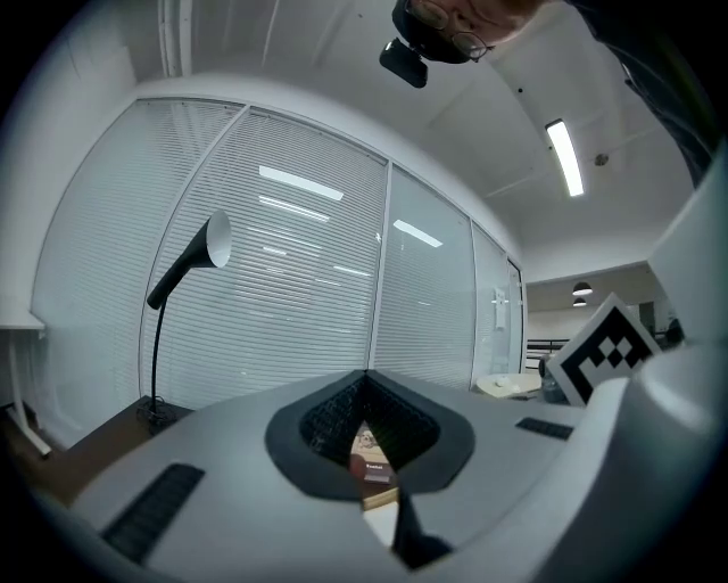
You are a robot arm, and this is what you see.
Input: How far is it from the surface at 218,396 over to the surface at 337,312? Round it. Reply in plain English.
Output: About 66 cm apart.
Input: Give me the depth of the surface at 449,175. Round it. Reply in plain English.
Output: Depth: 159 cm.
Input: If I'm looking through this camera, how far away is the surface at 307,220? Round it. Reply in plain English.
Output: Roughly 80 cm from the viewpoint.
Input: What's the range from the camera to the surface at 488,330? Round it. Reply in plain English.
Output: Estimated at 154 cm.
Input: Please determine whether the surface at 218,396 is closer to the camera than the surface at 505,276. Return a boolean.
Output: true
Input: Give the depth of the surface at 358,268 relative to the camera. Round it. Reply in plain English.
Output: Roughly 90 cm from the viewpoint.
